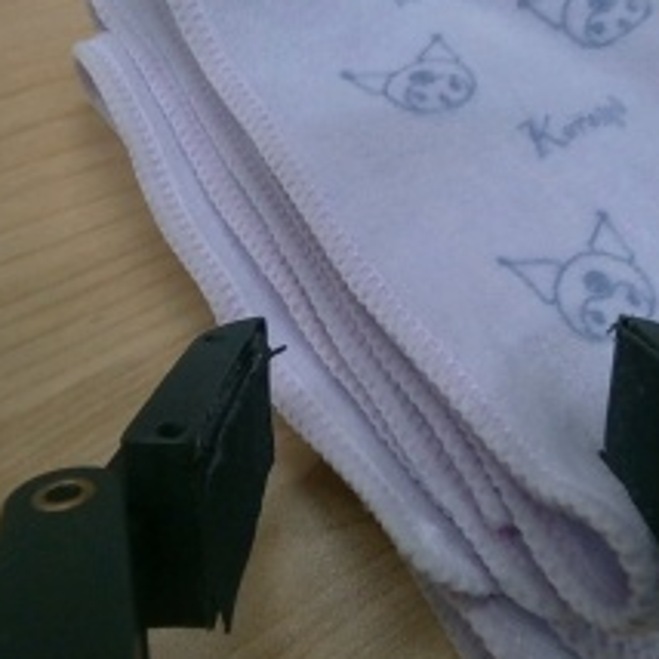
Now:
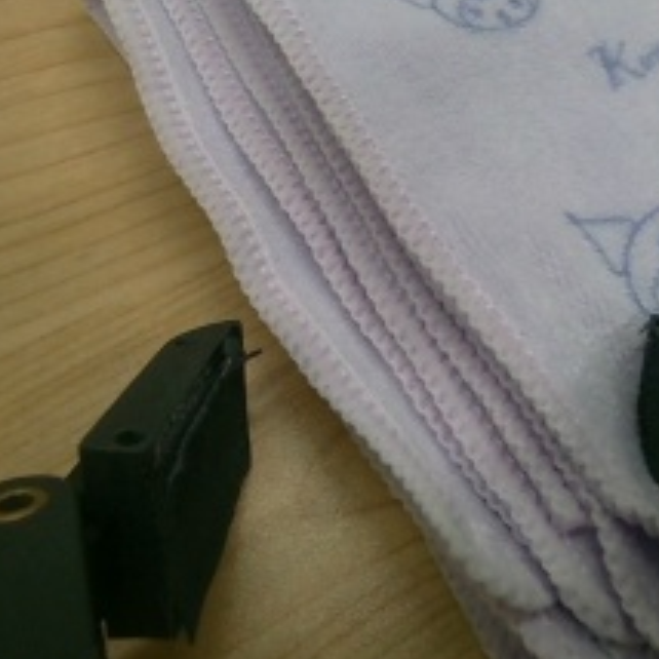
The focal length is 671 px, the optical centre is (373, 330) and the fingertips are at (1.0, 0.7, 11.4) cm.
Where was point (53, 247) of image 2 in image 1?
[71, 313]
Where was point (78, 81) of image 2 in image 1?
[85, 164]
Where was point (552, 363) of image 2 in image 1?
[483, 380]
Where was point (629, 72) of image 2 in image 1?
[554, 141]
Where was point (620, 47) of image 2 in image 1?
[546, 120]
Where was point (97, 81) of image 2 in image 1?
[101, 163]
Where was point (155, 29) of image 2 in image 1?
[150, 123]
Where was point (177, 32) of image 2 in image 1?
[169, 124]
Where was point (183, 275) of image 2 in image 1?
[182, 331]
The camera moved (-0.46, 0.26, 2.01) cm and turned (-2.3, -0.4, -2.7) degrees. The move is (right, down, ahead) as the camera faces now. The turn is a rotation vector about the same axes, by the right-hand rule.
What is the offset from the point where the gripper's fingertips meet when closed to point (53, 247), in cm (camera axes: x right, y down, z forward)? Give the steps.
In image 1: (71, 313)
Lens distortion: small
Without the rotation = (71, 313) rotated by (2.3, 0.4, 2.7) degrees = (78, 272)
Parallax in x = 78 - 53 = 25 px
Pixels from centre = 78 - 373 = -295 px
Depth = (focal length * move right - pixels from centre * move ahead) / parallax = (671 * (-0.46) - (-295) * 2.01) / 25 = (-308.66 - (-592.95)) / 25 = 284.29 / 25 = 11.4 cm
Right of the camera = (x - centre x) * depth / focal length = (53 - 373) * 11.4 / 671 = -5.4 cm
Down from the camera = (y - centre y) * depth / focal length = (247 - 330) * 11.4 / 671 = -1.4 cm
Offset = (right, down, depth) - fingertips = (-5.4, -1.4, 11.4) - (1.0, 0.7, 11.4) = (-6.4, -2.1, 0.0) cm
Between the fingers? no
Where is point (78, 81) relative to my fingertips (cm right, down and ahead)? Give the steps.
In image 1: (85, 164)
Lens distortion: small
Without the rotation = (85, 164) rotated by (2.3, 0.4, 2.7) degrees = (96, 122)
Parallax in y = 122 - 81 = 41 px
Pixels from centre = 122 - 330 = -208 px
Depth = (focal length * move down - pixels from centre * move ahead) / parallax = (671 * 0.26 - (-208) * 2.01) / 41 = (174.46 - (-418.08)) / 41 = 592.54 / 41 = 14.5 cm
Right of the camera = (x - centre x) * depth / focal length = (78 - 373) * 14.5 / 671 = -6.4 cm
Down from the camera = (y - centre y) * depth / focal length = (81 - 330) * 14.5 / 671 = -5.4 cm
Offset = (right, down, depth) - fingertips = (-6.4, -5.4, 14.5) - (1.0, 0.7, 11.4) = (-7.4, -6.1, 3.1) cm
Between the fingers? no
